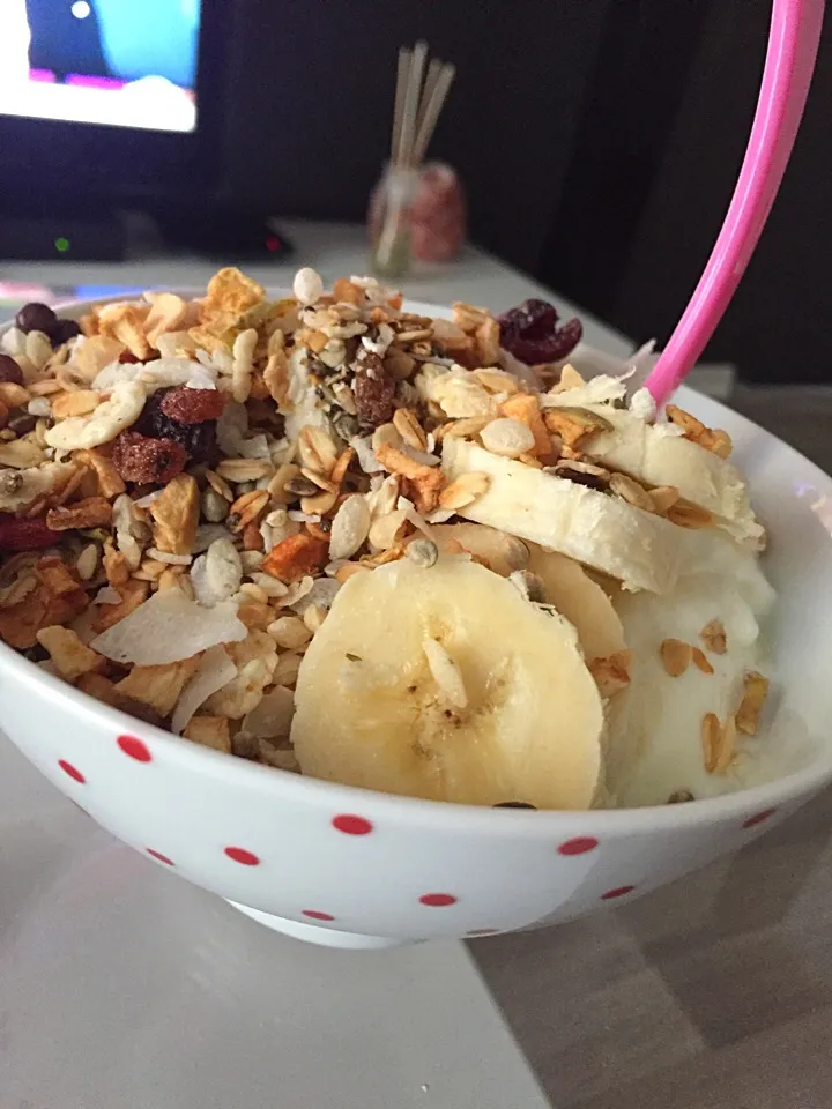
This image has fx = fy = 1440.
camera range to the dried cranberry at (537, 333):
0.221 m
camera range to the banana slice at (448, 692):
0.151 m
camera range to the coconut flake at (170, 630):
0.163 m
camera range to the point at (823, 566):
0.186 m
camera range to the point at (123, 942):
0.167 m
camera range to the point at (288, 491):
0.177 m
